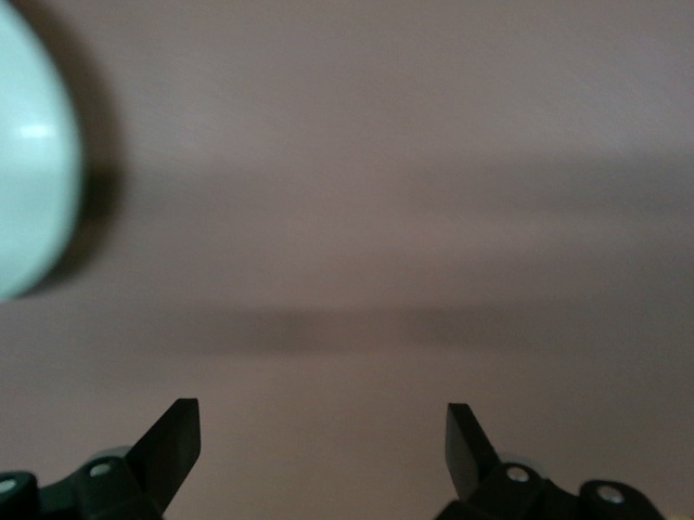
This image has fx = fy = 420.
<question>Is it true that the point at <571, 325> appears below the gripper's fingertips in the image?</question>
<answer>no</answer>
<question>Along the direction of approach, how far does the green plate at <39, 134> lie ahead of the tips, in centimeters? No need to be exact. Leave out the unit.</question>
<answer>9</answer>
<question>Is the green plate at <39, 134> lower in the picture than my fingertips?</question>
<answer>no</answer>
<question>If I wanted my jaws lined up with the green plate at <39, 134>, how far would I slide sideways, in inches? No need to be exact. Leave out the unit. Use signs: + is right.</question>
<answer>-7</answer>
